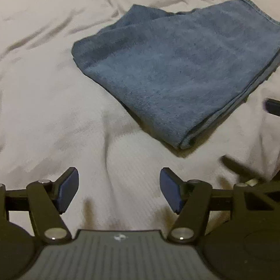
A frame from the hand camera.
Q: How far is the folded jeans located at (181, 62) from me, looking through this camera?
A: 291 millimeters.
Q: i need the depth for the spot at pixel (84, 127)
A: 213 millimeters.
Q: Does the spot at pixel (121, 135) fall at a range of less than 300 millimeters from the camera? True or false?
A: True.
